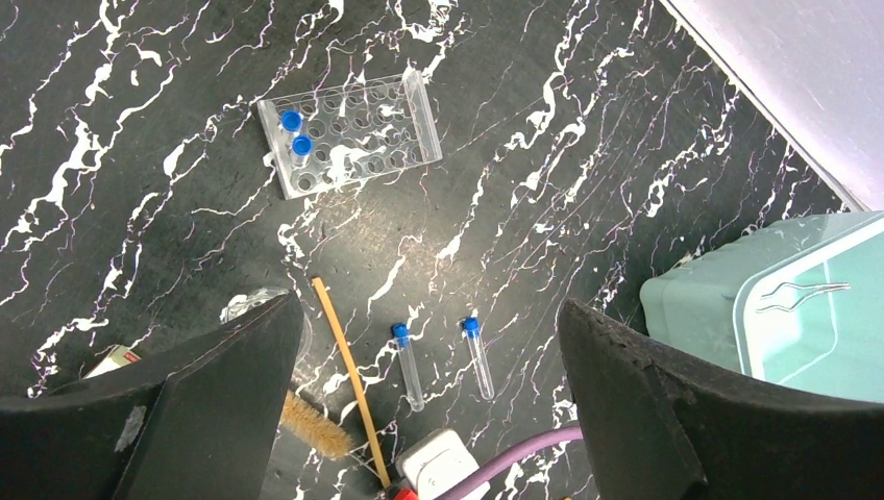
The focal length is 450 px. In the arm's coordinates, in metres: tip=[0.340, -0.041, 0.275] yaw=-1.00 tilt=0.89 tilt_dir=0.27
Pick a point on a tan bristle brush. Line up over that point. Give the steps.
Tan bristle brush: at (314, 429)
Where the gripper would land: (328, 262)
Error right in the picture ≈ -0.015 m
Error up in the picture ≈ -0.146 m
Picture right, in the arm's axes = (cos(yaw), sin(yaw)) = (cos(-1.00), sin(-1.00)) = (0.540, -0.841)
Picture up, in the arm's axes = (-sin(yaw), cos(yaw)) = (0.841, 0.540)
Move = error right × picture right + error up × picture up = -0.015 × (0.540, -0.841) + (-0.146) × (0.841, 0.540) = (-0.131, -0.066) m
New position = tip + move = (0.340, -0.041) + (-0.131, -0.066) = (0.209, -0.107) m
Length of the move = √((-0.131)² + (-0.066)²) = 0.147 m
Lined up before moving (within 0.02 m)? 0.147 ≥ 0.02, so no
